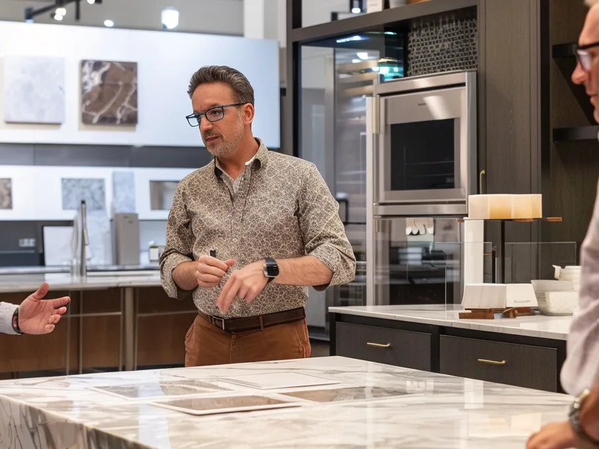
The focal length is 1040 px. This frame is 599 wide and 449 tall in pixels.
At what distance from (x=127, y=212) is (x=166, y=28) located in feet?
4.89

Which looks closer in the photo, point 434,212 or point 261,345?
point 261,345

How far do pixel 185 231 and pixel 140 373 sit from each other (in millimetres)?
821

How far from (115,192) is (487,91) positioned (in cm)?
297

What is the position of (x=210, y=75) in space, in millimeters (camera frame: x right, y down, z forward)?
(-251, -422, 2945)

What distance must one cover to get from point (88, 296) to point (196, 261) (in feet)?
9.17

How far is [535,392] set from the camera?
2112 mm

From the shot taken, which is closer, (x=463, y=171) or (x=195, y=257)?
(x=195, y=257)

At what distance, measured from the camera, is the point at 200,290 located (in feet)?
9.88

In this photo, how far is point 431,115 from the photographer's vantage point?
506 cm

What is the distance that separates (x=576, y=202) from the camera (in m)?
4.81

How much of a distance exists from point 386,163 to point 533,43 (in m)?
1.01

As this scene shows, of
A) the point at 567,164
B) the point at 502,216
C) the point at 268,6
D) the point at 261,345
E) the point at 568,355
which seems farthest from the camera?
the point at 268,6

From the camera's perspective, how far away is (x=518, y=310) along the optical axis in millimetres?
3815

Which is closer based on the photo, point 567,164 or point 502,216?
point 502,216

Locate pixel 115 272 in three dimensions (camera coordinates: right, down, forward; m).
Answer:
(-1.16, 0.31, 6.53)

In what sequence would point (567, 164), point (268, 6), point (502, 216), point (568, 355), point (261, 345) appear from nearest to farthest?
point (568, 355) → point (261, 345) → point (502, 216) → point (567, 164) → point (268, 6)

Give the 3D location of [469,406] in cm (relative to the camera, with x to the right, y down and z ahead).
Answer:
(31, 33, 193)

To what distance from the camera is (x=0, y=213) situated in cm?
655

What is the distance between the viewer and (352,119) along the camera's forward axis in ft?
19.5

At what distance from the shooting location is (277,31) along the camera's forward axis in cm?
783

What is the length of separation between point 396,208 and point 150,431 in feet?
12.2

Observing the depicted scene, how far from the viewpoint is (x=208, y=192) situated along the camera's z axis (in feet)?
10.0
